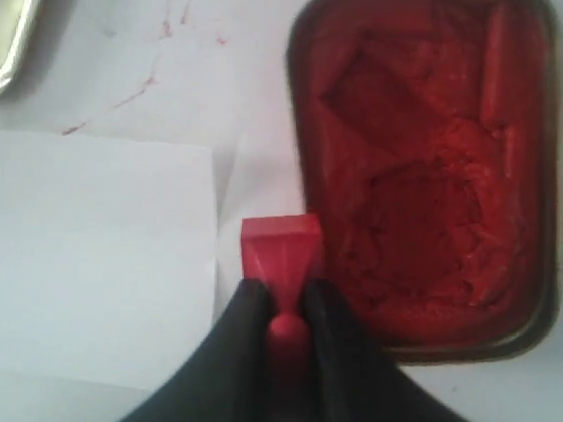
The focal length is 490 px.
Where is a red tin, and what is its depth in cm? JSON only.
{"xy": [420, 176], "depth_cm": 17.2}
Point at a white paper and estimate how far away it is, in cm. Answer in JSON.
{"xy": [80, 245], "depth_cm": 20.0}
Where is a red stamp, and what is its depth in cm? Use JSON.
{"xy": [280, 247], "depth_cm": 11.3}
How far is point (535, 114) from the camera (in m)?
0.162
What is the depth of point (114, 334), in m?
0.208
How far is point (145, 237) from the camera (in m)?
0.197
